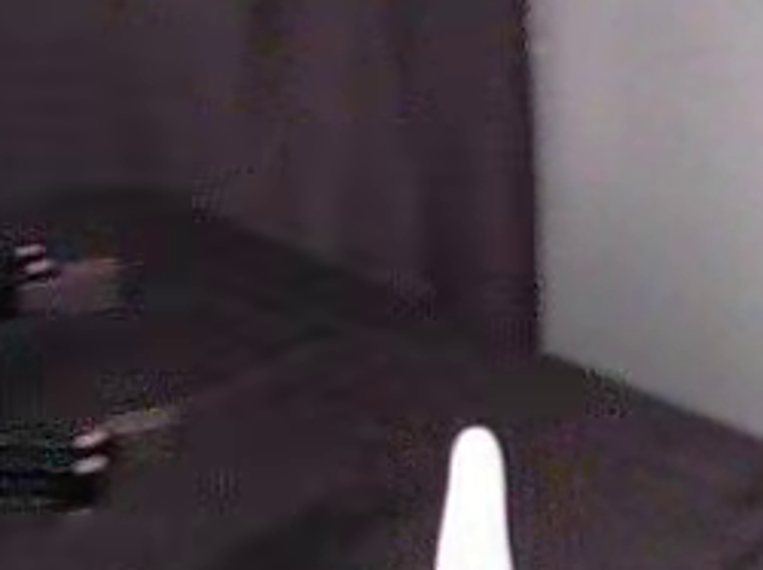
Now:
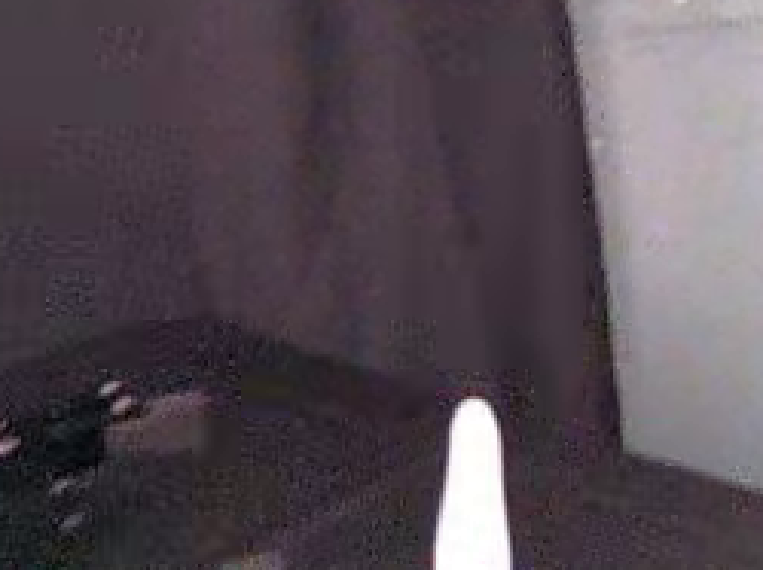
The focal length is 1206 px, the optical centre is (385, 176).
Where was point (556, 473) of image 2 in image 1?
[452, 356]
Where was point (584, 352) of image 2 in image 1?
[509, 244]
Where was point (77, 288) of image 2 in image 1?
[24, 148]
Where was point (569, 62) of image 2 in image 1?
out of view
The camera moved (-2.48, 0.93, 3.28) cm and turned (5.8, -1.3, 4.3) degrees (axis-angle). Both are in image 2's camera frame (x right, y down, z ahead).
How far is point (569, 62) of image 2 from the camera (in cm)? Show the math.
In image 1: out of view, so can't triangulate
Estimated depth ≈ 90.0 cm
